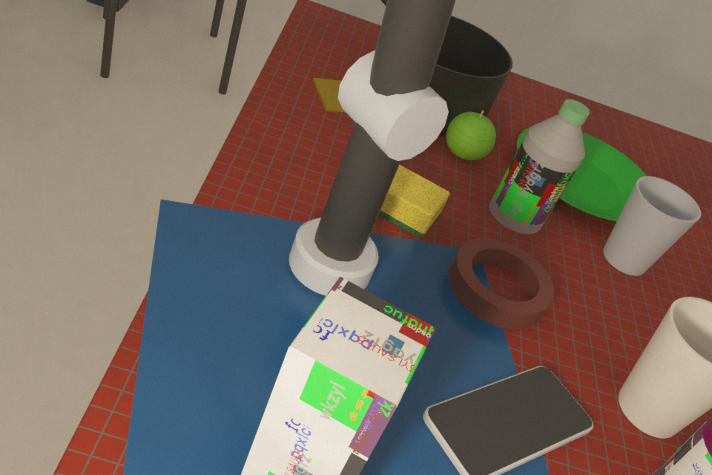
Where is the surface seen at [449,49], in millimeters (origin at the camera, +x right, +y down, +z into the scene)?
(135, -272, 1103)

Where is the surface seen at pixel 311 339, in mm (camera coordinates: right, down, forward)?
(-24, 56, 415)

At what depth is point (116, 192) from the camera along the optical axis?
2.067 meters

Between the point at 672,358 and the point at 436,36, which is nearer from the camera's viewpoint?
the point at 436,36

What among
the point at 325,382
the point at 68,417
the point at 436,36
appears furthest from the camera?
the point at 68,417

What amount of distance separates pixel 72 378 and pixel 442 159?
1.032 m

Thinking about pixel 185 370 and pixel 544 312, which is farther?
pixel 544 312

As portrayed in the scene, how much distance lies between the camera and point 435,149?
98.3 centimetres

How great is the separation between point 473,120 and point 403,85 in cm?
37.8

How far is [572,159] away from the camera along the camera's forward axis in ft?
2.742

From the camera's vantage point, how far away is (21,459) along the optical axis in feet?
4.755

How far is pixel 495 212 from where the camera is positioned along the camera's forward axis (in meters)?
0.908

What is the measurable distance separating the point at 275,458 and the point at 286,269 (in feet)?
0.957

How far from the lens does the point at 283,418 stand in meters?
0.441

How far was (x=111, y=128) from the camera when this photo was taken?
2.265 meters

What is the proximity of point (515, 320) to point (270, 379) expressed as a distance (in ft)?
0.872

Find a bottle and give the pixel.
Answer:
(541, 170)

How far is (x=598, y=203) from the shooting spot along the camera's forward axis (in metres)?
0.997
